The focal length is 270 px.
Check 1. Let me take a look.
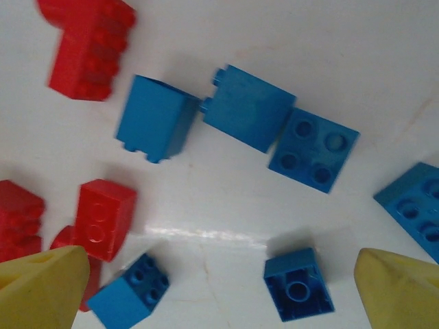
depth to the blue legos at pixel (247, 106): 13.4 cm
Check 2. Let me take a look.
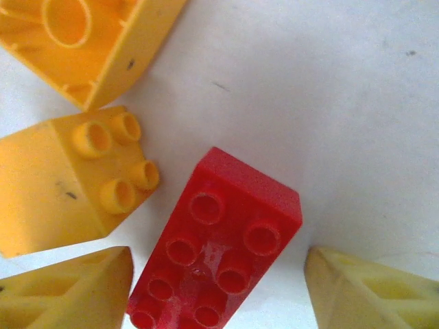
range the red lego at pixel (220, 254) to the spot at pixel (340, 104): 5.4 cm
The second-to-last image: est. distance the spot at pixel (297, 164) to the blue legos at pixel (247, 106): 3.8 cm
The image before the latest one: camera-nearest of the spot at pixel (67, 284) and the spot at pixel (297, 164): the spot at pixel (67, 284)
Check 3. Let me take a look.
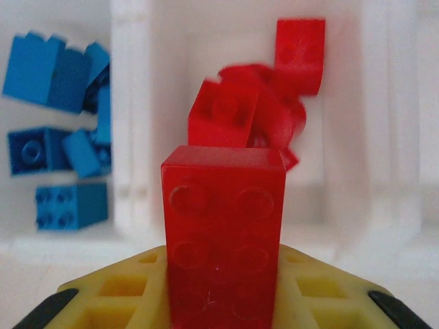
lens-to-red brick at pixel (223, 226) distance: 7.0 cm
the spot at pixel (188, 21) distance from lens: 18.6 cm
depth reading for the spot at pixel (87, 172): 18.7 cm
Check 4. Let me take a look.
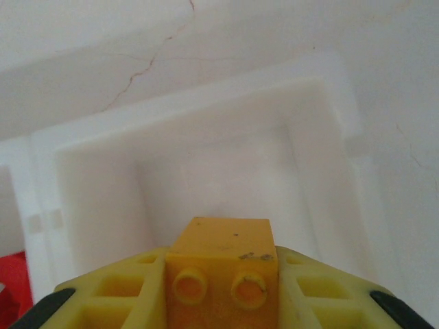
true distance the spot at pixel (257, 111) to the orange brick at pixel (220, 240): 5.6 cm
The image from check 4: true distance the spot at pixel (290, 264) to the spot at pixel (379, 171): 11.6 cm
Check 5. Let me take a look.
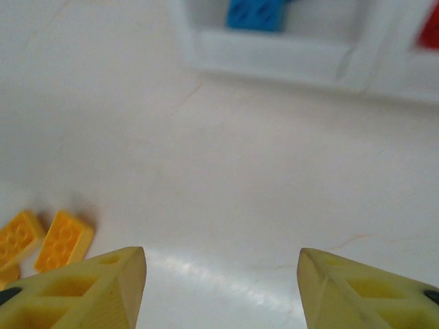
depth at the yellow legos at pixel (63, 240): 23.6 cm
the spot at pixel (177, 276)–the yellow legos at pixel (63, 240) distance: 10.6 cm
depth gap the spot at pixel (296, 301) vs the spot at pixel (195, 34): 3.2 cm
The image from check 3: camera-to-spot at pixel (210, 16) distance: 18.3 cm
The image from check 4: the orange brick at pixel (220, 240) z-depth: 8.7 cm
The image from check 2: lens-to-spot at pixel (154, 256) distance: 8.0 cm
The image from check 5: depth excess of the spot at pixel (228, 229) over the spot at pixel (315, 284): 13.6 cm
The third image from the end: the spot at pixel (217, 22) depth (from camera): 19.1 cm
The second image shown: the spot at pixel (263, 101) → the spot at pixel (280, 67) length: 1.1 cm
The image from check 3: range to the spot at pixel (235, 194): 6.7 cm
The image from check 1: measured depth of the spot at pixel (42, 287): 7.2 cm
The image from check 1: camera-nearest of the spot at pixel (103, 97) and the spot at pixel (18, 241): the spot at pixel (103, 97)
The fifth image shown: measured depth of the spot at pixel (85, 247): 24.1 cm
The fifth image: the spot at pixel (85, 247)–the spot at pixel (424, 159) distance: 27.4 cm
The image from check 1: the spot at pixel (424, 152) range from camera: 14.7 cm
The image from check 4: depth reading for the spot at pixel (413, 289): 15.8 cm
